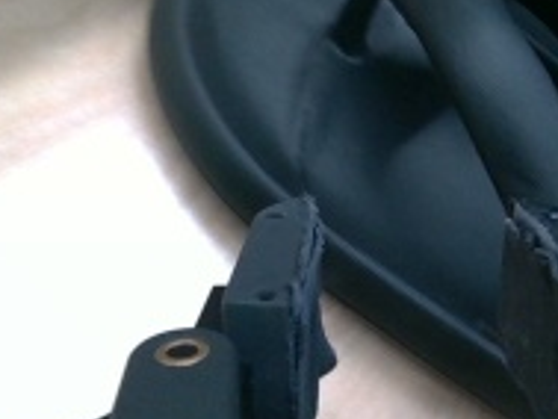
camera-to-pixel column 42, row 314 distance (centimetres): 16
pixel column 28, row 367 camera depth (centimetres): 16
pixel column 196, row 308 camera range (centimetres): 17
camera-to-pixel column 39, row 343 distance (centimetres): 16
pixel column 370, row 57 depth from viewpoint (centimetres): 21
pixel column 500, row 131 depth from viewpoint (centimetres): 16
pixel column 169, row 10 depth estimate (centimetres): 19
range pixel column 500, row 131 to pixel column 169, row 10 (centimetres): 10
